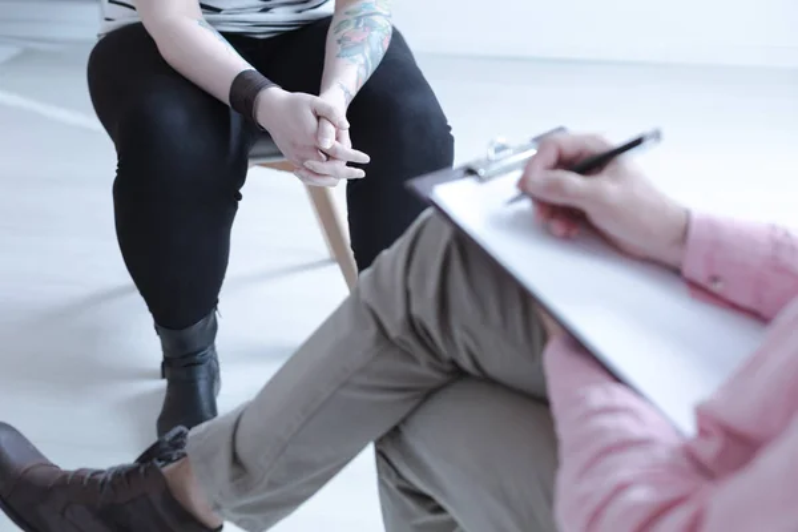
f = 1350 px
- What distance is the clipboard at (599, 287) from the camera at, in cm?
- 101.8 centimetres
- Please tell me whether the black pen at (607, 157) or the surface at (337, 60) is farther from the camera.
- The surface at (337, 60)
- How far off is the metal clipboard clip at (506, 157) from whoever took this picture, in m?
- 1.158 metres
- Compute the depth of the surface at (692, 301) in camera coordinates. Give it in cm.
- 101.2 centimetres
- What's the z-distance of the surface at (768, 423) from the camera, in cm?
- 84.6 centimetres
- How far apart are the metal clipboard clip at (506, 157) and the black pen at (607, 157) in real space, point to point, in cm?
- 10.2 centimetres
